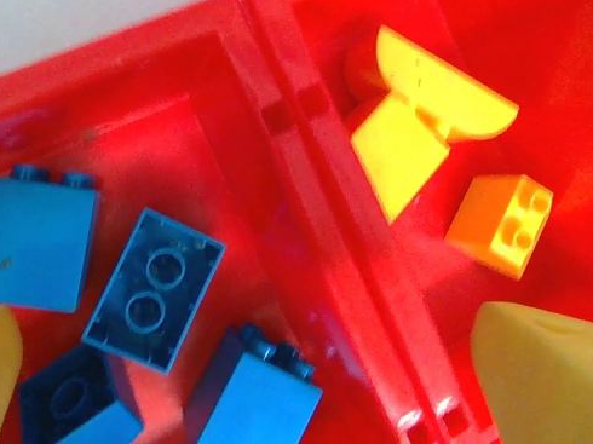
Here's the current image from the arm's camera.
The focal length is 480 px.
Tell me the move, in the camera's own directions (left/right, up/down, forward/back), that brings the blue lego at (x=140, y=322) to where the yellow brick at (x=500, y=217) is. (in millimetres) No need to be exact.
right by 133, up by 33 and forward by 20
Toward the yellow brick at (x=500, y=217): must the blue brick at (x=79, y=401) shift left or right in the frame?
right
If the robot picked up the blue brick at (x=79, y=401) and carried it over to the yellow brick at (x=500, y=217), would it move up or down in the image?
up
